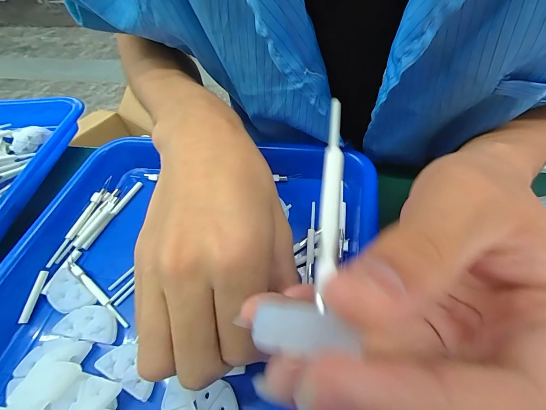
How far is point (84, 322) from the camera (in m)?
0.181
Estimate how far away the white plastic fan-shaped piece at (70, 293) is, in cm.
19.7
